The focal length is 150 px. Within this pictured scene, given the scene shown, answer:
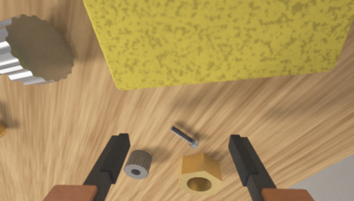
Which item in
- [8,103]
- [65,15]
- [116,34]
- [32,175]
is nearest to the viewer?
[116,34]

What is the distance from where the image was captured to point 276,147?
0.458ft

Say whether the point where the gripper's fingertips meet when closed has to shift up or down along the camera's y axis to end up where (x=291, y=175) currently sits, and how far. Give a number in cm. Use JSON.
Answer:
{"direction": "down", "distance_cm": 4.8}

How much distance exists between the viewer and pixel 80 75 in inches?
4.74

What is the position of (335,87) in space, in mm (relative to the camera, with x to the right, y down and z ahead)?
(110, -9, 106)

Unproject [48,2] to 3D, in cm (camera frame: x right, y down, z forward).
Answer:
(-8.0, -6.1, 9.5)

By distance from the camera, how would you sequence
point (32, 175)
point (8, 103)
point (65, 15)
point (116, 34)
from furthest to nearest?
point (32, 175) → point (8, 103) → point (65, 15) → point (116, 34)

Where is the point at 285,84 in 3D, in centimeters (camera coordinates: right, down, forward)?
(7.7, -1.2, 10.8)

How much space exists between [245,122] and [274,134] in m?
0.029

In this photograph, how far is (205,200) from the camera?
19.9 cm

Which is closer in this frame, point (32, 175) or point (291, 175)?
point (291, 175)

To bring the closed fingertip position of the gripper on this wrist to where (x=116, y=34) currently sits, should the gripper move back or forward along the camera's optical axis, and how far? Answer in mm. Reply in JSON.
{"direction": "back", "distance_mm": 48}

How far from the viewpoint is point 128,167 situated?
14.8cm

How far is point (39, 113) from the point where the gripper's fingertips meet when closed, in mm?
139

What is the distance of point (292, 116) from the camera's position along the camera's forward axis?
121 mm

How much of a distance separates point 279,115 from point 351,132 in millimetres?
62

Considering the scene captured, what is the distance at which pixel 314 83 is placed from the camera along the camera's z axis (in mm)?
105

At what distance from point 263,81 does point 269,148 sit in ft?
0.233

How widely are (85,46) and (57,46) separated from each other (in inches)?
0.63

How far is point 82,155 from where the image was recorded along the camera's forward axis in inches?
6.91

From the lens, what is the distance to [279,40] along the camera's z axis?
0.197 ft

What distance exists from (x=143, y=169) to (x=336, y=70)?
167 millimetres

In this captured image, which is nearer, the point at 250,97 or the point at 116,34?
the point at 116,34

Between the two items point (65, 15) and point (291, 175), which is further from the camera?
point (291, 175)

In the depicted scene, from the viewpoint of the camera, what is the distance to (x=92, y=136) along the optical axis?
15.7 centimetres

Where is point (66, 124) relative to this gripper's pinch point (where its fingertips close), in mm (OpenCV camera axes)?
(-111, -5, 39)

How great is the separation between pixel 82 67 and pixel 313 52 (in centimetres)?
13.9
